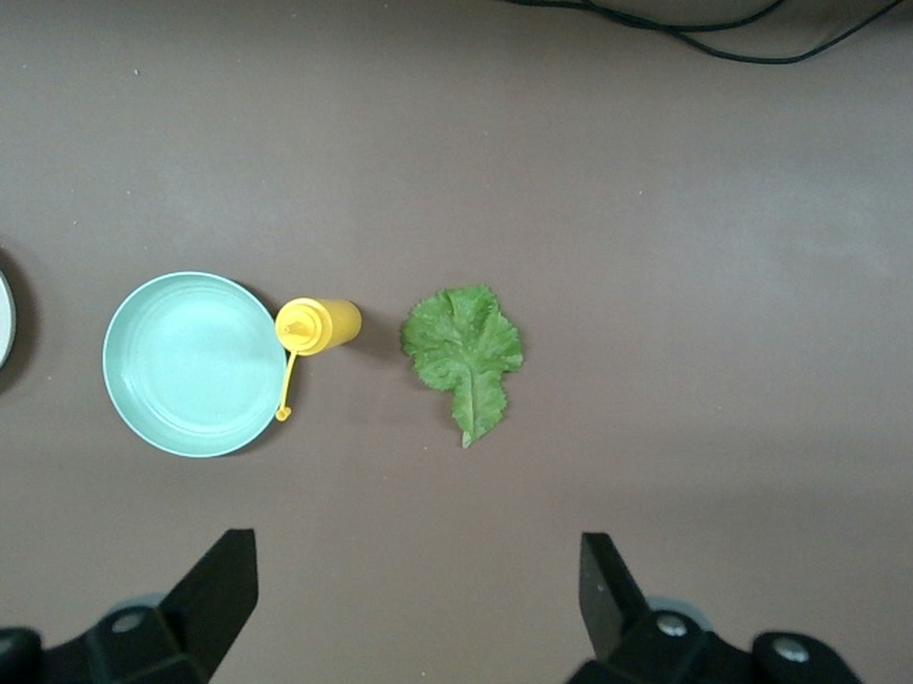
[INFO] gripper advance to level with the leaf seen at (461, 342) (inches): 17
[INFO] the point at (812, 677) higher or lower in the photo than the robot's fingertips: lower
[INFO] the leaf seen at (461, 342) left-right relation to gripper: right
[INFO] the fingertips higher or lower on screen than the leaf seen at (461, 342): lower
